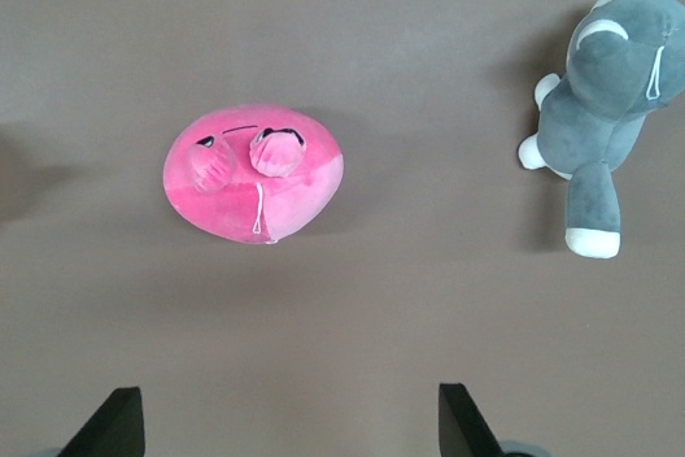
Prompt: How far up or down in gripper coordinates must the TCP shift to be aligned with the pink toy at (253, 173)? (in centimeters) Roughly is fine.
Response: 6 cm up

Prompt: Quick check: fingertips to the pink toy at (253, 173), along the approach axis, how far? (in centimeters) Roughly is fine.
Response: ~31 cm

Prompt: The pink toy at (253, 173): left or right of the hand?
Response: left

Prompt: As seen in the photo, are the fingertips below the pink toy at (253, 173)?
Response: yes

